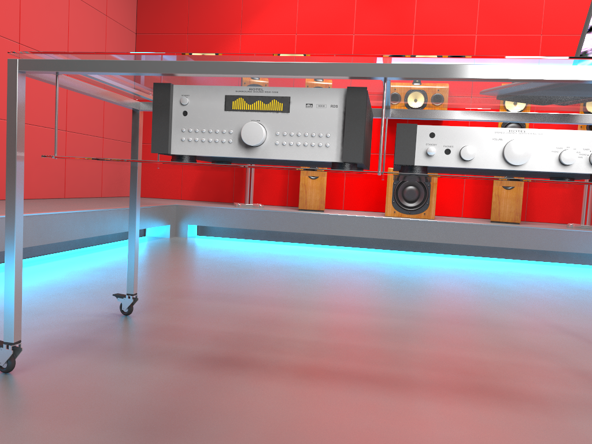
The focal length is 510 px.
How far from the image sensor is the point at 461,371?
4.26ft

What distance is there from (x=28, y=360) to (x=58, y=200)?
8.57 feet

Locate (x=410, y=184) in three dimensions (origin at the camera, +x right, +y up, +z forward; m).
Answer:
(0.84, 0.28, 3.77)

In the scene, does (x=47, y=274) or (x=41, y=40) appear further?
(x=41, y=40)

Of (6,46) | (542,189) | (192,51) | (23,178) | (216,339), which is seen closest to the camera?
(23,178)

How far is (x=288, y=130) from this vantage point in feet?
3.31

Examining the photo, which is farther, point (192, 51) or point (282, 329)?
point (192, 51)

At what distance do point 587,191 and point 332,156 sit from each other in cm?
332

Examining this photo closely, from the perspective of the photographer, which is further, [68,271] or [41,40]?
[41,40]

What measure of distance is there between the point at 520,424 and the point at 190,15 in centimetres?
447

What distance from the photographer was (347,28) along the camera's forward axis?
14.3ft

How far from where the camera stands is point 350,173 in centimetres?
97

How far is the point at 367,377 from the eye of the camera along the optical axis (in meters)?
1.22

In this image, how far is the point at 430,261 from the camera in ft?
10.9

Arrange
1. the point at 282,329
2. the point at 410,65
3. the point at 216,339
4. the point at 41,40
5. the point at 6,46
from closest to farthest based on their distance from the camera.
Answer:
the point at 410,65
the point at 216,339
the point at 282,329
the point at 6,46
the point at 41,40

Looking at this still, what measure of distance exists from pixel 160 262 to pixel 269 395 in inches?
69.6

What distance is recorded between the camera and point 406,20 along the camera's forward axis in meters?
4.28

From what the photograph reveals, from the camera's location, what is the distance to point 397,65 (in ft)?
3.02

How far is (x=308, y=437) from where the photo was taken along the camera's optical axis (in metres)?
0.91

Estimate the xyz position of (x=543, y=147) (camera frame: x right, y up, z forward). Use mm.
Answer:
(447, 135, 927)

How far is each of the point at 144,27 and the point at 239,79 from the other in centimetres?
399

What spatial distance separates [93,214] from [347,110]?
2213 mm

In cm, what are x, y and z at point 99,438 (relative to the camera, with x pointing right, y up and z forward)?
(-33, -37, 87)
